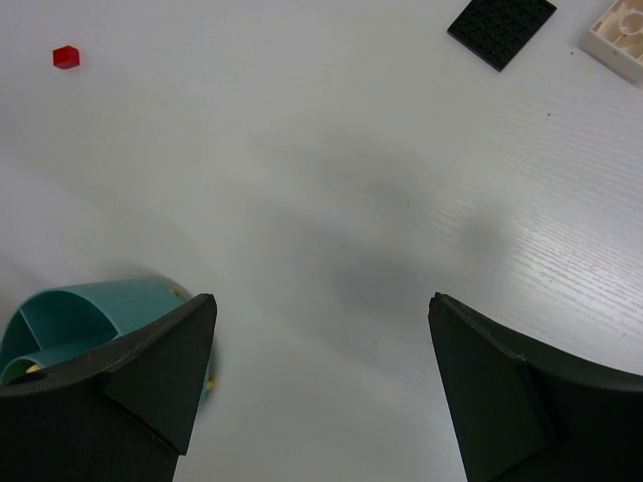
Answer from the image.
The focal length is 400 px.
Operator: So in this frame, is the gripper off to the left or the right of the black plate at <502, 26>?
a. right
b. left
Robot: b
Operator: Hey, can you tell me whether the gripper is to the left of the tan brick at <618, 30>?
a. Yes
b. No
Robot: a
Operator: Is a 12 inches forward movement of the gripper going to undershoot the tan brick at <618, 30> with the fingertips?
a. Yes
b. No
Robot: b
